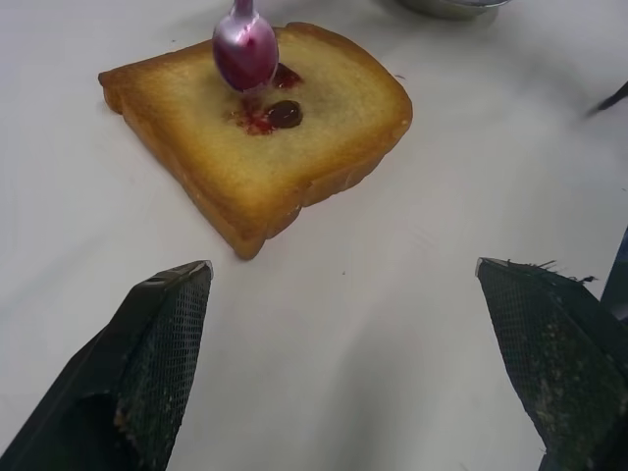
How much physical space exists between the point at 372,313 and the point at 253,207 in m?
0.07

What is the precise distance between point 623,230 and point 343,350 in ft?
0.62

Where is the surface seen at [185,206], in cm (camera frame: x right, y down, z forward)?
(-5.6, -1.6, 17.2)

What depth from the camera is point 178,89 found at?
0.18 metres

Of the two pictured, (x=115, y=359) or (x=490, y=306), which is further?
(x=490, y=306)

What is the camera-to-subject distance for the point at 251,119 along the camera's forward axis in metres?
0.18

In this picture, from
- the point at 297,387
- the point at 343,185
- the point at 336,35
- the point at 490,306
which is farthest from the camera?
the point at 336,35

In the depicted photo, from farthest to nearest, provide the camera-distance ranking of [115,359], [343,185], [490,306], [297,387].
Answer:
[343,185] → [297,387] → [490,306] → [115,359]

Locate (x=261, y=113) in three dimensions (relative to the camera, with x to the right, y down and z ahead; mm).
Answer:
(-24, -61, 186)

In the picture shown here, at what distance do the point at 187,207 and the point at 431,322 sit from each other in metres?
0.12

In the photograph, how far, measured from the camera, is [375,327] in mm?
160

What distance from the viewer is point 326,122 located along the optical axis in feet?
0.63

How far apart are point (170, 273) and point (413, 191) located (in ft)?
0.48

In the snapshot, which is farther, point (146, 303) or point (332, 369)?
point (332, 369)

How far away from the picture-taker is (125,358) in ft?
0.20

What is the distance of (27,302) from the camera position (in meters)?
0.14

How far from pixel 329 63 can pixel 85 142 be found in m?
0.13

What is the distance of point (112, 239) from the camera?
15.7 centimetres

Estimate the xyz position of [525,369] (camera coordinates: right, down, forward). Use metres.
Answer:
(0.044, 0.027, 0.081)

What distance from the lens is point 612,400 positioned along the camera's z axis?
0.06 metres

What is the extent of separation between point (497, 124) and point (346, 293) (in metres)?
0.17

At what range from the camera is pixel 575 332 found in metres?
0.07

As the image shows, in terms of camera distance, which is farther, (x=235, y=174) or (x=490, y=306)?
(x=235, y=174)
